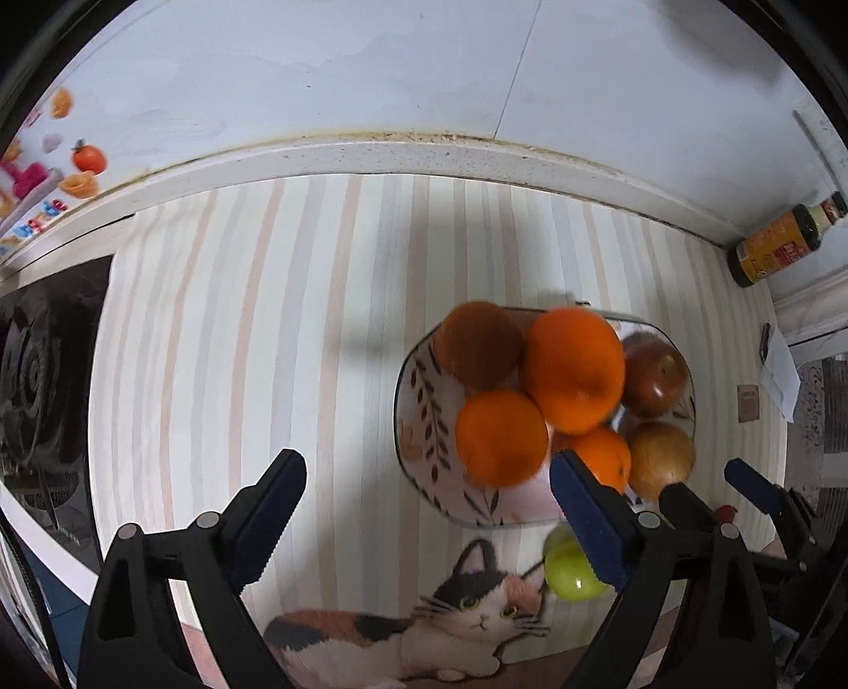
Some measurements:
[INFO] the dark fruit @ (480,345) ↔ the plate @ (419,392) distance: 6.1 cm
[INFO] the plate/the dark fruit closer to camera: the dark fruit
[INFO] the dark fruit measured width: 5.7 cm
